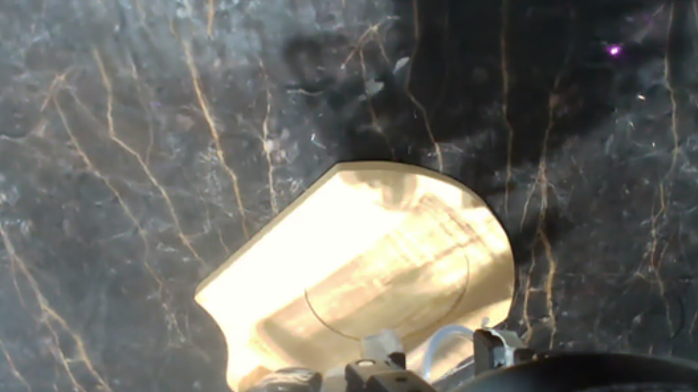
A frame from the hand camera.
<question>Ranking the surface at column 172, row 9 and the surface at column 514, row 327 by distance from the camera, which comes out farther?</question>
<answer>The surface at column 514, row 327</answer>
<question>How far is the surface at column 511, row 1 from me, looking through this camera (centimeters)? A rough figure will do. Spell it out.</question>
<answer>Twenty-eight centimetres</answer>
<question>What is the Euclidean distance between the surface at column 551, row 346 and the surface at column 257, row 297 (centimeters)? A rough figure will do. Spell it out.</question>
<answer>Twenty centimetres</answer>
